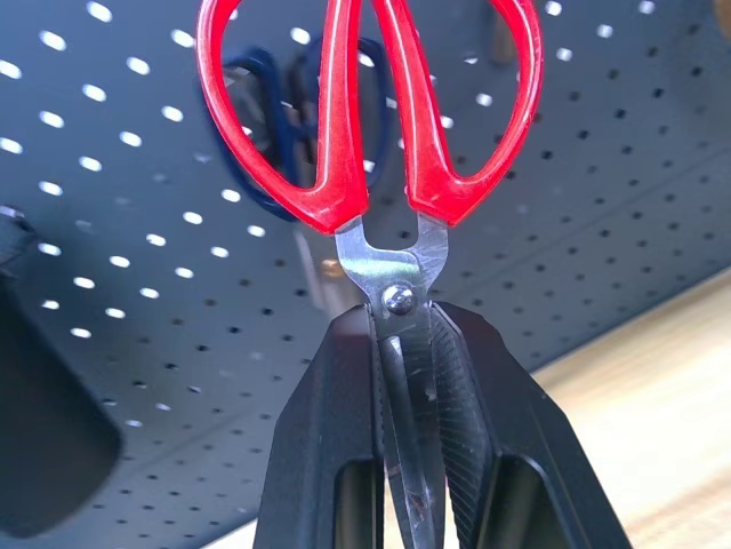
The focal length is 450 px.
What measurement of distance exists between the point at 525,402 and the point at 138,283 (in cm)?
23.1

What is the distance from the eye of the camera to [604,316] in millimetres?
333

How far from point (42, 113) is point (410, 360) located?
20.5cm

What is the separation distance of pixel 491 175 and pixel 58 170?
0.676ft

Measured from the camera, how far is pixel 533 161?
0.858ft

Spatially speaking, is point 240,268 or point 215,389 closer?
point 240,268

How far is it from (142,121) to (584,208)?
10.09 inches

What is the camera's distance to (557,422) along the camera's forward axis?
0.066 m

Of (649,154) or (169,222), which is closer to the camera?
(169,222)

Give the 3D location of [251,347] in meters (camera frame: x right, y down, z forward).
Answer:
(-0.071, 0.045, 0.283)

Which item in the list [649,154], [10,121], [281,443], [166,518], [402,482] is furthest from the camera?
[166,518]

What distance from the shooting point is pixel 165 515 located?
1.164 feet

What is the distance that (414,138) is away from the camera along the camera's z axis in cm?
9.8

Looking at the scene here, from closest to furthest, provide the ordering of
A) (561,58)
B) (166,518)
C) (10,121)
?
(10,121) < (561,58) < (166,518)

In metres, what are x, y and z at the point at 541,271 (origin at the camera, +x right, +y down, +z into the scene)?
(0.119, -0.003, 0.302)

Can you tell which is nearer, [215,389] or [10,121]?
[10,121]

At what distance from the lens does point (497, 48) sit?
0.224 meters

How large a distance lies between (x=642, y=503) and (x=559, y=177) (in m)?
0.192

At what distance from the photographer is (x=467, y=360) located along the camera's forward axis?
75 mm

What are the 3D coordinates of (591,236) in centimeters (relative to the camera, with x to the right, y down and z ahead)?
(15.0, -2.6, 29.6)

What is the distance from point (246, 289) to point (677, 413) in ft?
0.892

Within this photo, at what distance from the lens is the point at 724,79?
25.9cm

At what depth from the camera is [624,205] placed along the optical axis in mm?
290
